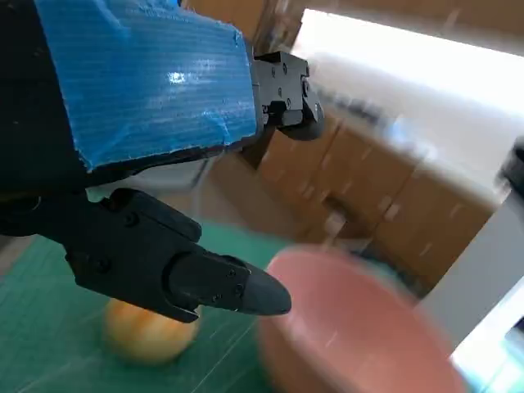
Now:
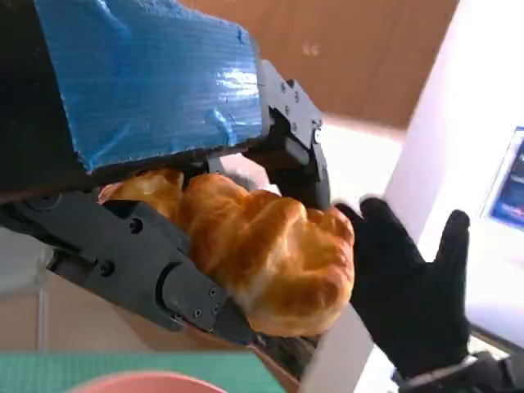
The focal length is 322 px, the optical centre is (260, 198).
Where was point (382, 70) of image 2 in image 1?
out of view
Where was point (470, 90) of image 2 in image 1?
out of view
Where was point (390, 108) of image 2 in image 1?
out of view
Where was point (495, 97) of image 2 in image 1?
out of view
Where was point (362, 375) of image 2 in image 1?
[477, 326]
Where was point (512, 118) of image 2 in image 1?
out of view
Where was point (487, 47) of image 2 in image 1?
out of view
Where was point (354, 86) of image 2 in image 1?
out of view
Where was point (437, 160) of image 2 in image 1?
out of view
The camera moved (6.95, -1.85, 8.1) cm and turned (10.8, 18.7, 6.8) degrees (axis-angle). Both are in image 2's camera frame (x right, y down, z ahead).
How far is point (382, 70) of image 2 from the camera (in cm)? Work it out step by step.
In image 1: out of view, so can't triangulate
Depth by eye ≈ 174.2 cm
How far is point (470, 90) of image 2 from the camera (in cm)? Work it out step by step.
In image 1: out of view, so can't triangulate
Depth by eye ≈ 84.1 cm
